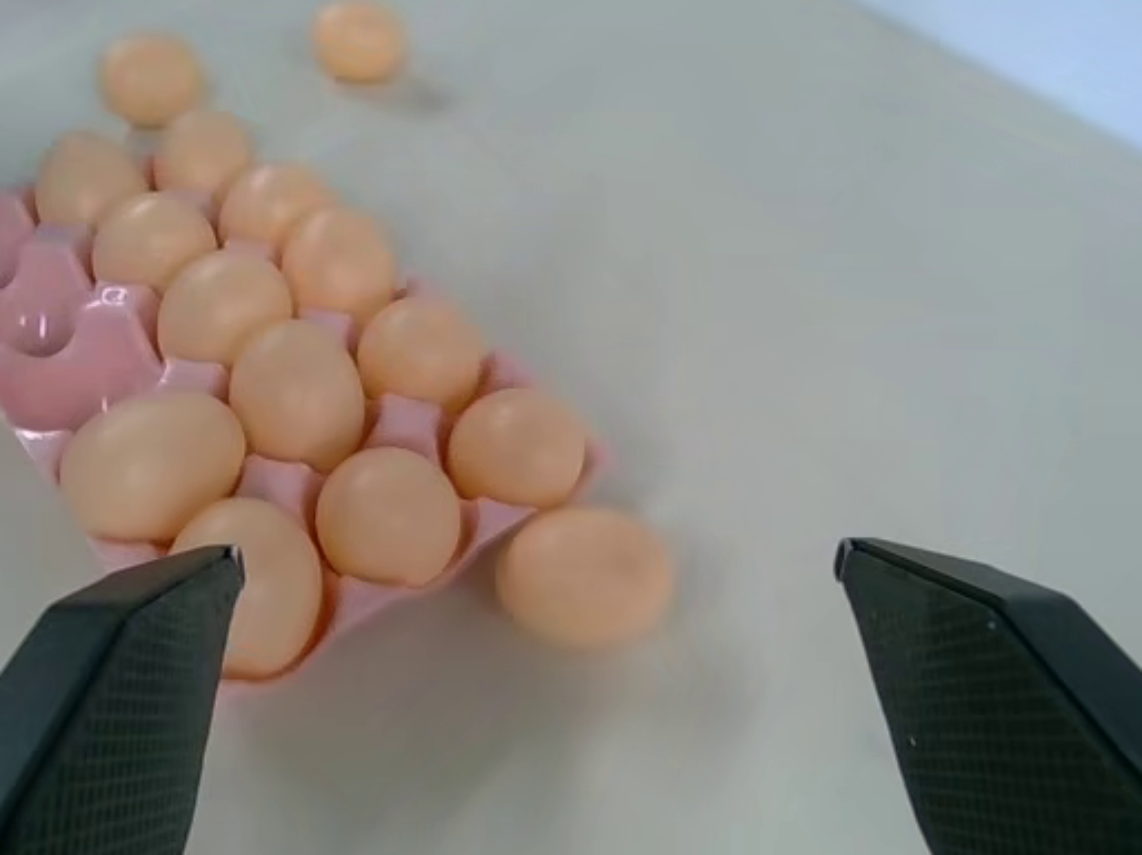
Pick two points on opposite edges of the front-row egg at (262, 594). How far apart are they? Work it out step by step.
Real span: about 4.5 cm
Endpoints: (222, 499), (292, 663)
Span in pixels = sqrt((292 - 222)^2 + (663 - 499)^2) = 178 px
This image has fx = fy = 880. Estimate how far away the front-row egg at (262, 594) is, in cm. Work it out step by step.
Distance from the camera = focal length * real span / span in pixels = 880 * 4.5 / 178 = 22.2 cm
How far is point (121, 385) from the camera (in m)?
0.261
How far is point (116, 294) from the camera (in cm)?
28.9
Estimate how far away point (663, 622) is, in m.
0.264
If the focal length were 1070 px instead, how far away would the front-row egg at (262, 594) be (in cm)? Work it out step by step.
Distance from the camera = focal length * real span / span in pixels = 1070 * 4.5 / 178 = 27.1 cm
